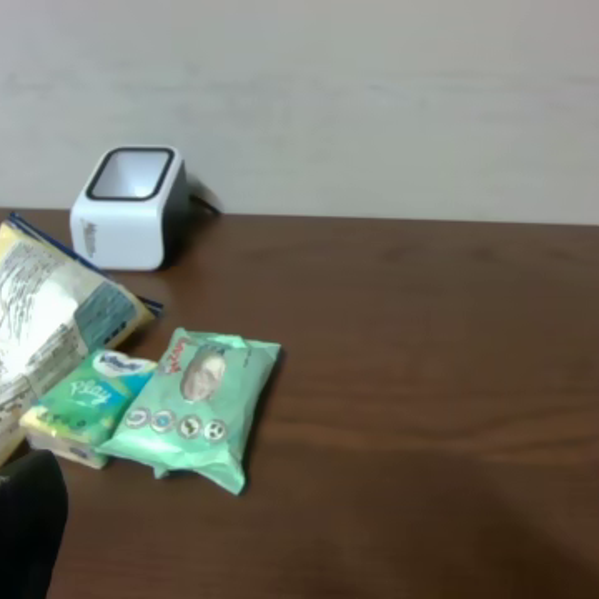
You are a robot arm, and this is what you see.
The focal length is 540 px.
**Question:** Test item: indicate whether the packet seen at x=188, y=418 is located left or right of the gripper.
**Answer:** left

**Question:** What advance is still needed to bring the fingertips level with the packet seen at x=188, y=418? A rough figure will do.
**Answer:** 17 cm

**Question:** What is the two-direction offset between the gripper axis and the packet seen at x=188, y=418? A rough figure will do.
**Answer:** 8 cm left; 12 cm down

